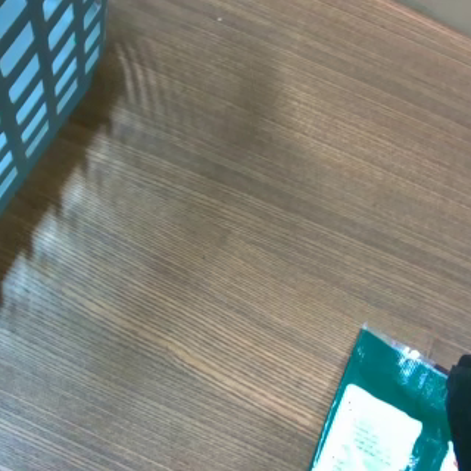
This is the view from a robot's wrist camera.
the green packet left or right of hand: Right
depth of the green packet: 301 mm
